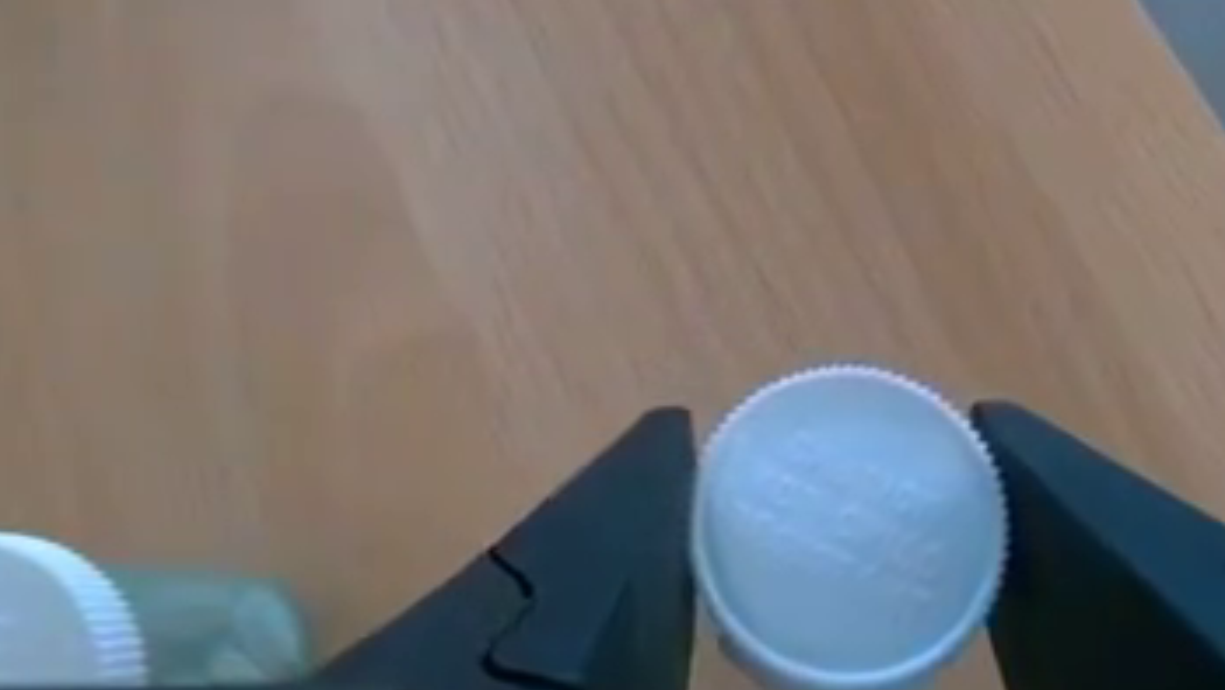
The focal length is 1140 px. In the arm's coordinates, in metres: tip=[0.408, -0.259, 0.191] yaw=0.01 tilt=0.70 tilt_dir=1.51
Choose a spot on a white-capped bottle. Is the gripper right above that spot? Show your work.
White-capped bottle: pixel (848, 530)
Going straight down, the gripper lands at: (851, 450)
Offset right in the image ≈ -0.003 m
Offset up in the image ≈ -0.009 m
Image right, in the arm's axes = (cos(yaw), sin(yaw)) = (cos(0.01), sin(0.01)) = (1.000, 0.010)
Image up, in the arm's axes = (-sin(yaw), cos(yaw)) = (-0.010, 1.000)
Move = offset right × image right + offset up × image up = -0.003 × (1.000, 0.010) + (-0.009) × (-0.010, 1.000) = (-0.003, -0.009) m
Goal = tip + move = (0.408, -0.259) + (-0.003, -0.009) = (0.405, -0.268) m
Distance to move = √((-0.003)² + (-0.009)²) = 0.009 m
Lined up (within 0.02 m)? 0.009 < 0.02, so yes
